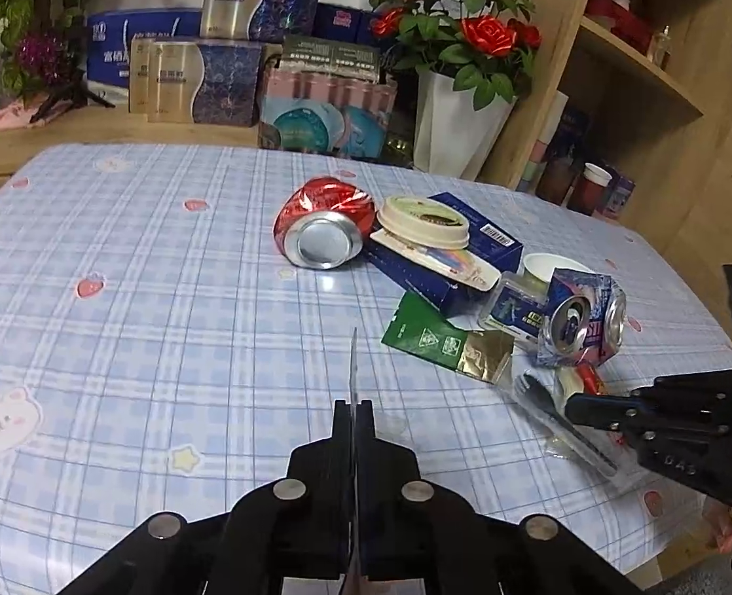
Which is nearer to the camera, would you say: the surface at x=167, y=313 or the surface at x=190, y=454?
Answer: the surface at x=190, y=454
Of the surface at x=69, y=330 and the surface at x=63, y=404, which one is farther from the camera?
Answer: the surface at x=69, y=330
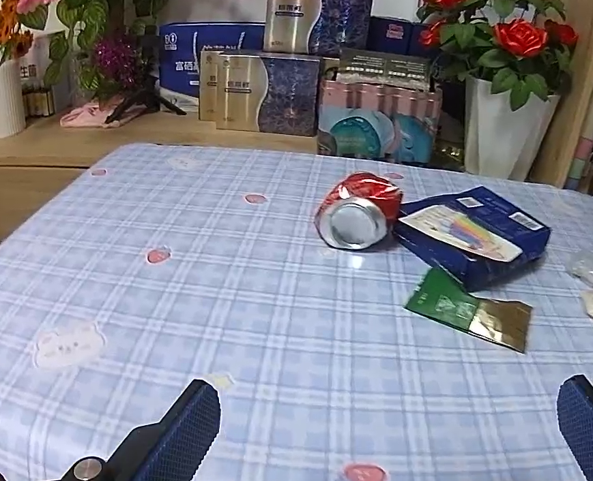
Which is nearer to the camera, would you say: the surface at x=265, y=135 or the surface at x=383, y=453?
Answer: the surface at x=383, y=453
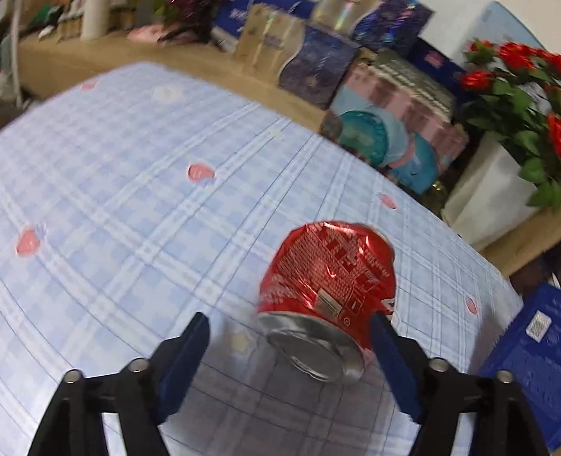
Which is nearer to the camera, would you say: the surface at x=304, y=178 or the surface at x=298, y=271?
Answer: the surface at x=298, y=271
